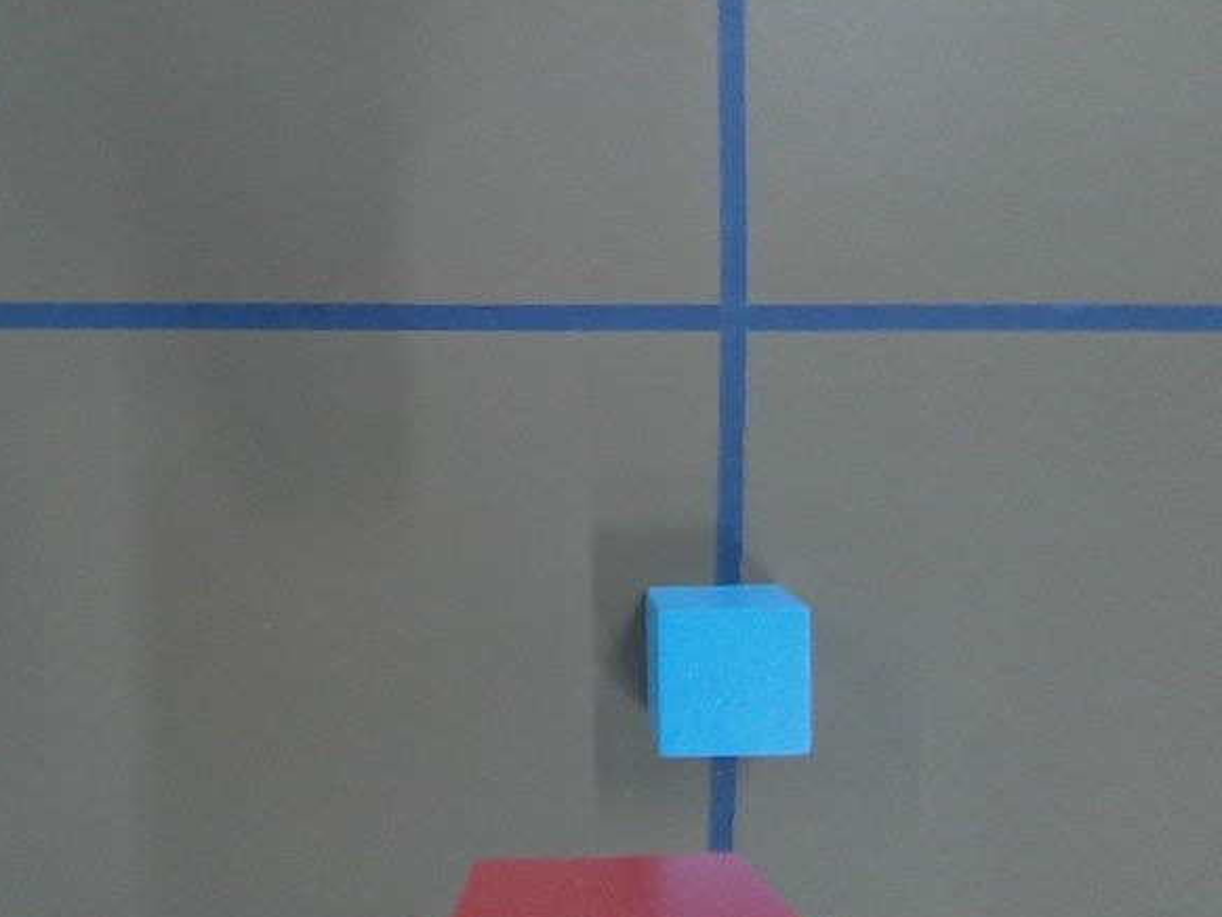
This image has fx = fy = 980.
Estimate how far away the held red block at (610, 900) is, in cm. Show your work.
Physical span ≈ 5.1 cm
Opposite edges: (459, 900), (781, 900)
Span in pixels = 781 - 459 = 322 px
Depth = focal length · physical span / span in pixels = 980 · 5.1 / 322 = 15.5 cm
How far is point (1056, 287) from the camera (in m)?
0.37
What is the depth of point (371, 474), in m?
0.37
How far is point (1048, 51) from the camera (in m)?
0.36
